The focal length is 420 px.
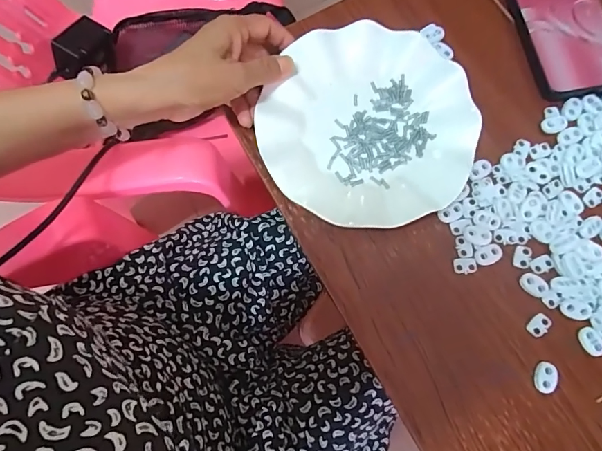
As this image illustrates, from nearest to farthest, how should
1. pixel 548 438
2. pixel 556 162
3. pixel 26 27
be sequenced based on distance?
pixel 548 438
pixel 556 162
pixel 26 27

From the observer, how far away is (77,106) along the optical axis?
31.0 centimetres

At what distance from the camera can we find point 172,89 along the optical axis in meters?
0.311

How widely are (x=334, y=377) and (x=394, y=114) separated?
0.868ft

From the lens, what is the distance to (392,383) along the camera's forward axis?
323 mm

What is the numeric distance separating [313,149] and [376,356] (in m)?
0.184

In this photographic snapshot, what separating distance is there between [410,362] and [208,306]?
225 mm

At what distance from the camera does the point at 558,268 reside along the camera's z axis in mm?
343

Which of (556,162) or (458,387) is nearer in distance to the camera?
(458,387)

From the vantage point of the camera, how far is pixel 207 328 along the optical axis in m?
0.444

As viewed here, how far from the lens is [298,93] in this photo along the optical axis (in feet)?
1.247

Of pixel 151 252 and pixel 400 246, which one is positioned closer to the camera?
pixel 400 246

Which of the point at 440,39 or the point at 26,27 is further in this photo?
the point at 26,27

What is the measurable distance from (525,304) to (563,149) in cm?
14.5

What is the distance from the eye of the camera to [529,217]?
351 millimetres

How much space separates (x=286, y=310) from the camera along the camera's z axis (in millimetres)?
492

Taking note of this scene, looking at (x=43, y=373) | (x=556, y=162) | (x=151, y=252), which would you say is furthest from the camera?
(x=151, y=252)

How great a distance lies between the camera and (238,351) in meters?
0.434

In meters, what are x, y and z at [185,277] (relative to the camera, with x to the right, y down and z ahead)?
(-0.127, 0.057, 0.459)

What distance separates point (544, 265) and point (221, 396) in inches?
12.61

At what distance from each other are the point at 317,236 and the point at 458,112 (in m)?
0.165

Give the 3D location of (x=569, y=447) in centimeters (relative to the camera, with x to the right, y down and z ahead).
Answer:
(20.4, 16.9, 31.8)

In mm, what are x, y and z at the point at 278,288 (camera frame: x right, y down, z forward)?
(-25, 72, 473)
